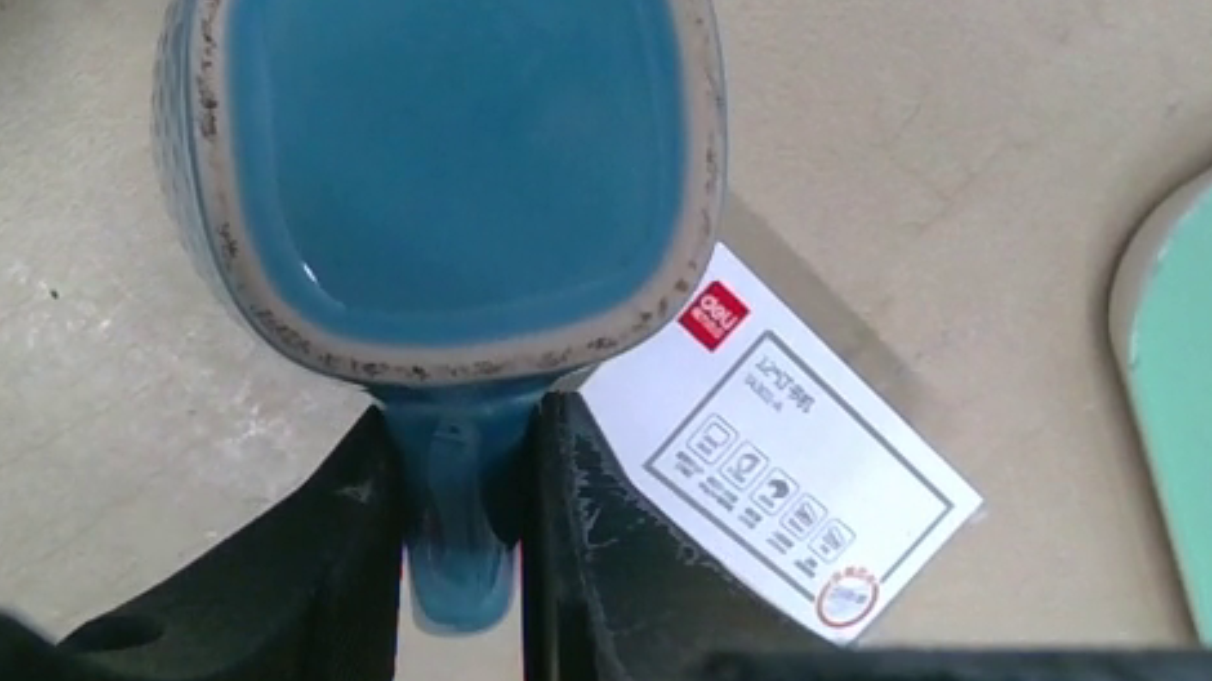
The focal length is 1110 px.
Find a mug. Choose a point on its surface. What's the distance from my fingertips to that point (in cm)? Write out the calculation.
Where the fingertips would meet: pixel (487, 417), depth ≈ 14.8 cm
Mug: pixel (442, 83), depth ≈ 10.5 cm
Ahead = object depth - fingertip depth = 10.5 - 14.8 = -4.3 cm
Right of the fingertips ≈ -0.2 cm
Down from the fingertips ≈ -3.9 cm
Straight-line distance = √(ahead² + right² + down²) = √((-4.3)² + (-0.2)² + (-3.9)²) = 5.8 cm
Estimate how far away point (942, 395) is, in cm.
31.1
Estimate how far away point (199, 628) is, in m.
0.077
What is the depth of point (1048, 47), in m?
0.286
